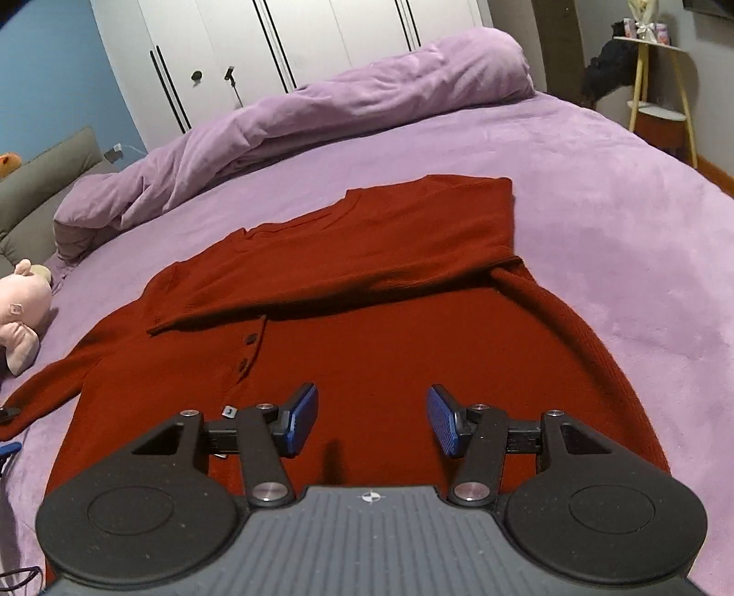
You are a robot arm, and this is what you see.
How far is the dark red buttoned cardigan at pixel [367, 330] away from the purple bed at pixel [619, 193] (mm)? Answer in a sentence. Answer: As the crow flies, the dark red buttoned cardigan at pixel [367, 330] to the purple bed at pixel [619, 193] is 315 mm.
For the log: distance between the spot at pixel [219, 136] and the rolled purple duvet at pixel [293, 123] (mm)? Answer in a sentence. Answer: Between the spot at pixel [219, 136] and the rolled purple duvet at pixel [293, 123], the distance is 210 mm.
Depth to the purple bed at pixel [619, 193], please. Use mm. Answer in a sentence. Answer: From the viewpoint of this photo, the purple bed at pixel [619, 193] is 289 mm away.
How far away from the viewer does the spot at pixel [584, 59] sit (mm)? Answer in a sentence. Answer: From the viewpoint of this photo, the spot at pixel [584, 59] is 1713 mm away.
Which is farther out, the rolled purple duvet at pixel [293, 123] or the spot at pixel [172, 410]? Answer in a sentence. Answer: When the rolled purple duvet at pixel [293, 123] and the spot at pixel [172, 410] are compared by camera distance, the farther is the rolled purple duvet at pixel [293, 123].
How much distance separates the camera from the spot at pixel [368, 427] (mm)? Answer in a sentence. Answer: In this image, the depth of the spot at pixel [368, 427] is roughly 187 mm.
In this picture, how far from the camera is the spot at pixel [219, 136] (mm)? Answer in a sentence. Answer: Along the camera's viewing axis, the spot at pixel [219, 136] is 748 mm out.
